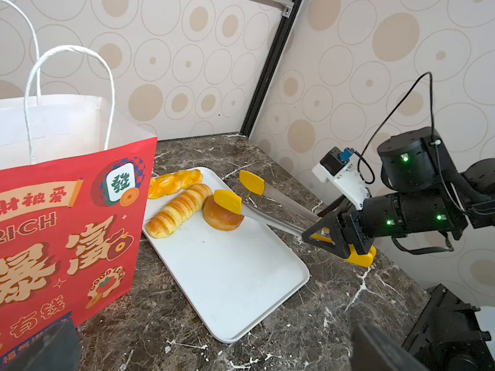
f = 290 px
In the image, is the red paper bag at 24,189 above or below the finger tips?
above
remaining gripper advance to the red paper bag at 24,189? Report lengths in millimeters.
136 millimeters
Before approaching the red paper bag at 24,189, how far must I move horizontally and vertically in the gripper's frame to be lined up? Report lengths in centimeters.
left by 15.0 centimeters / down by 2.5 centimeters
